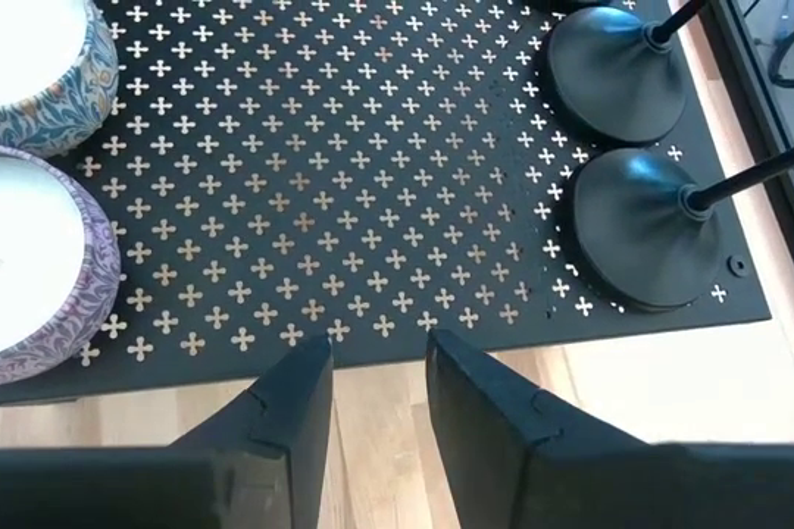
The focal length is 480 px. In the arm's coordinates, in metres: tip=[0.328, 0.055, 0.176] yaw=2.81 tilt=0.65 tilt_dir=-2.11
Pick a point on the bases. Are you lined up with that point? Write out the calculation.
Bases: pixel (644, 222)
Where the gripper would land if lowered vertically: (345, 366)
Error right in the picture ≈ 0.111 m
Error up in the picture ≈ 0.054 m
Picture right, in the arm's axes = (cos(yaw), sin(yaw)) = (cos(2.81), sin(2.81)) = (-0.946, 0.326)
Picture up, in the arm's axes = (-sin(yaw), cos(yaw)) = (-0.326, -0.946)
Move = error right × picture right + error up × picture up = 0.111 × (-0.946, 0.326) + 0.054 × (-0.326, -0.946) = (-0.123, -0.015) m
New position = tip + move = (0.328, 0.055) + (-0.123, -0.015) = (0.205, 0.040) m
Length of the move = √((-0.123)² + (-0.015)²) = 0.124 m
Lined up (within 0.02 m)? 0.124 ≥ 0.02, so no
